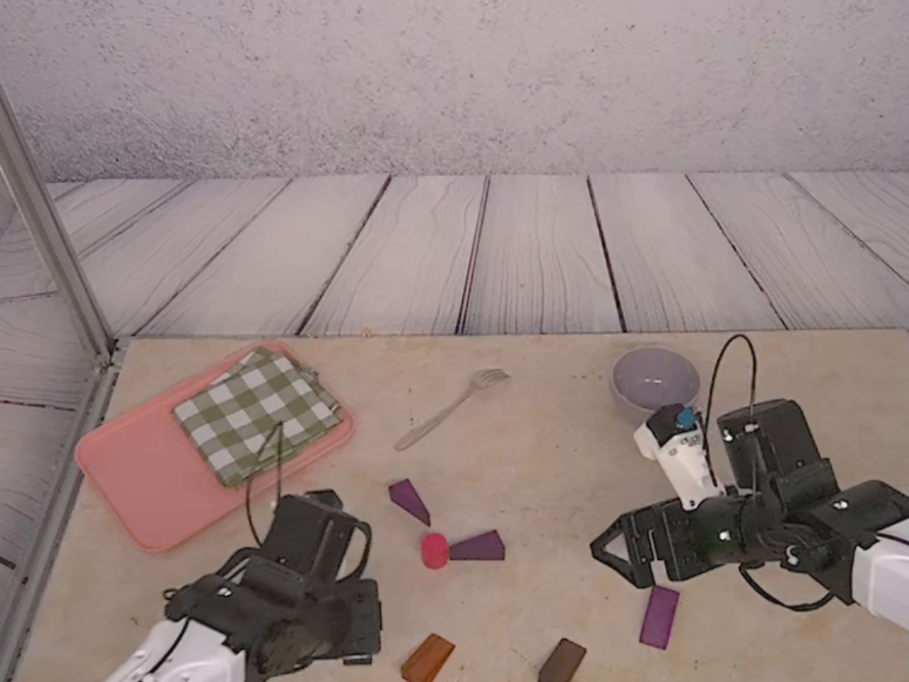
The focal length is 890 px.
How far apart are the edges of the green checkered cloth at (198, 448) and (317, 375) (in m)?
0.178
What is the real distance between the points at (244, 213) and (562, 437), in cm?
49.2
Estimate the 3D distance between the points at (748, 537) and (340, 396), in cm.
62.6
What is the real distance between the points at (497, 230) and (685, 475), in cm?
49.5
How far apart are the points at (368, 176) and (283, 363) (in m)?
0.281
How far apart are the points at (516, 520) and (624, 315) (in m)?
0.369
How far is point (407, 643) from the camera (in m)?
0.944
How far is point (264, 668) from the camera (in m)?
0.603
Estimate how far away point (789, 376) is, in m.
1.199
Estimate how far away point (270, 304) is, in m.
1.236
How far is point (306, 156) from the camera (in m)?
1.062
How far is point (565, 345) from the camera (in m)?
1.240
